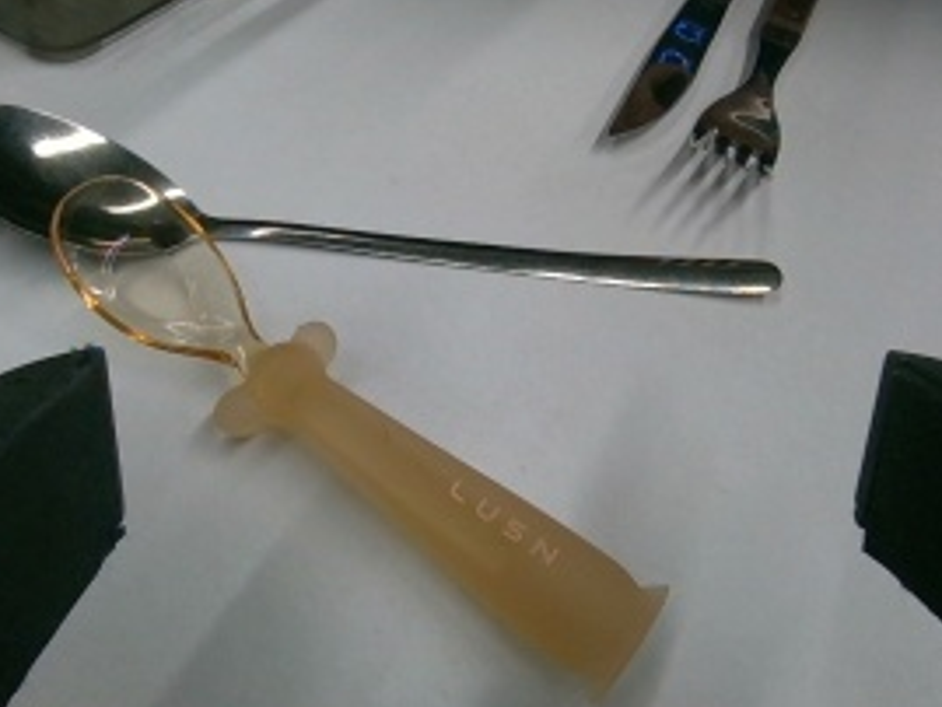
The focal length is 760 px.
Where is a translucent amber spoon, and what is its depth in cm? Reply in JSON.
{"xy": [551, 586], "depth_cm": 11.4}
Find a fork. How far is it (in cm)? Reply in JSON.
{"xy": [737, 127], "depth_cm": 22.0}
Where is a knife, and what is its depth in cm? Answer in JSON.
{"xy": [663, 75], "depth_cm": 23.0}
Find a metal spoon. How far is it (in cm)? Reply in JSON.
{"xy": [19, 155], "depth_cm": 15.0}
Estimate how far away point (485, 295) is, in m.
0.17
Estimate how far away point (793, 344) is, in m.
0.17
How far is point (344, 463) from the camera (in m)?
0.13
